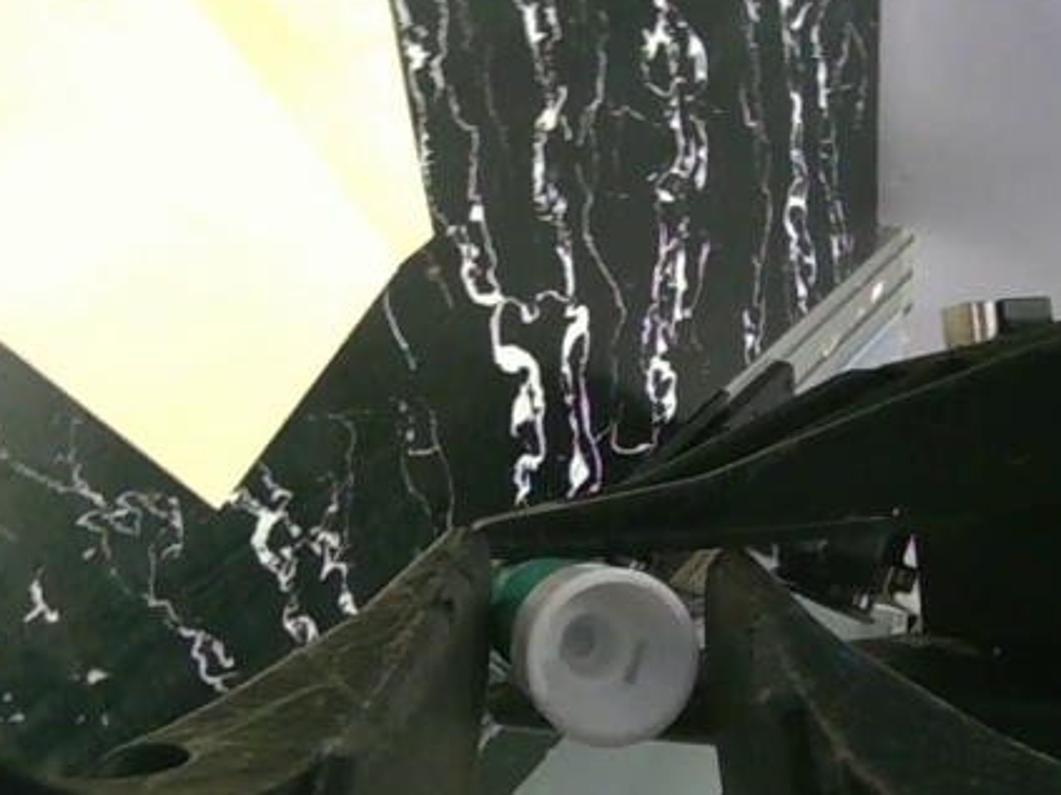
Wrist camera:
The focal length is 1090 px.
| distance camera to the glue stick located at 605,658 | 0.12 metres |
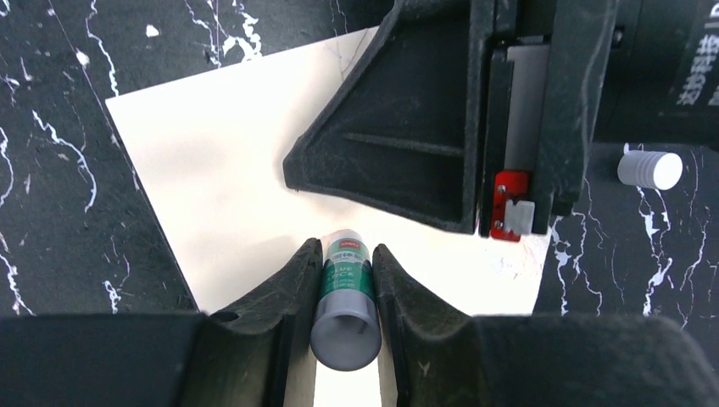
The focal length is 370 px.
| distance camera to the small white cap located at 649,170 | 0.19 metres |
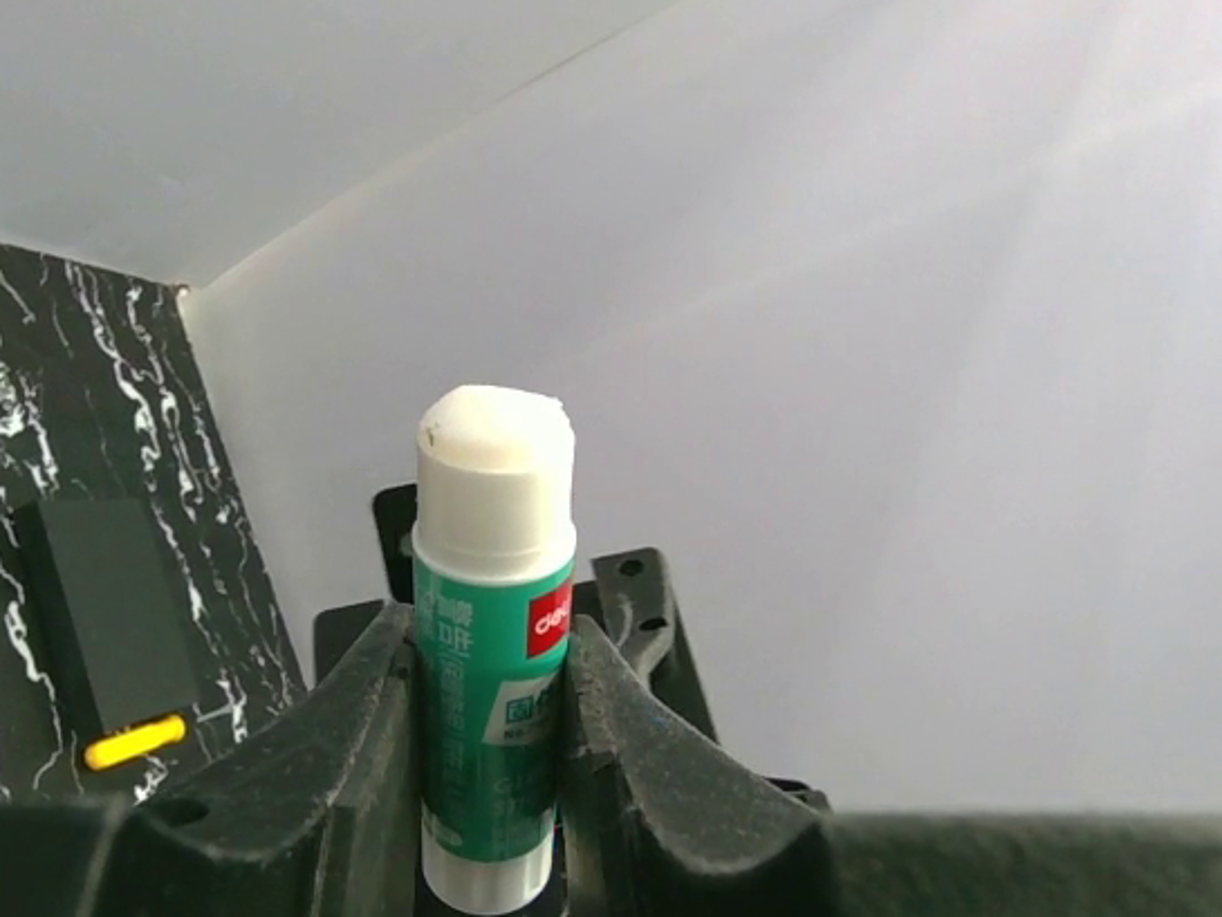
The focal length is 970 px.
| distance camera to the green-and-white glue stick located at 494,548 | 0.11 metres |
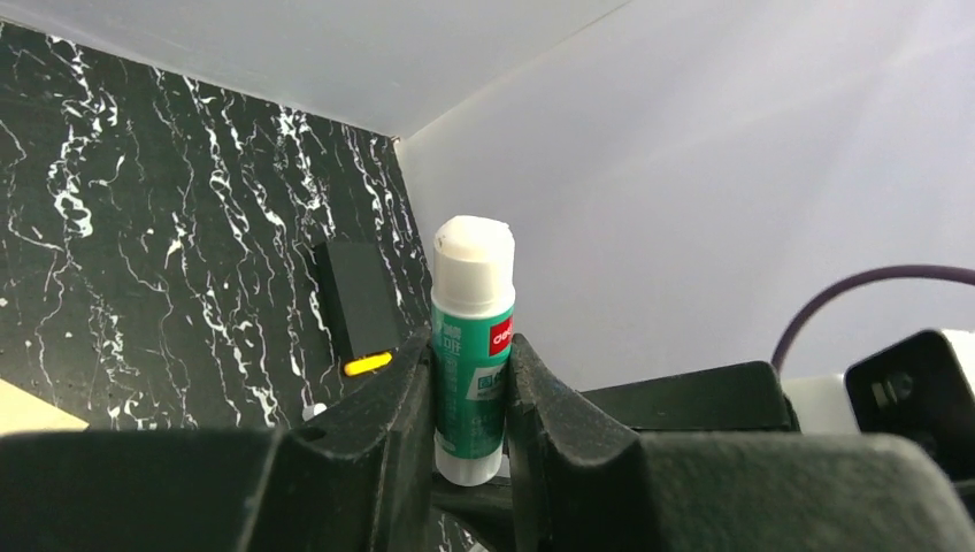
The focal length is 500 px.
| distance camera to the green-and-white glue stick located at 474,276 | 0.10 metres |
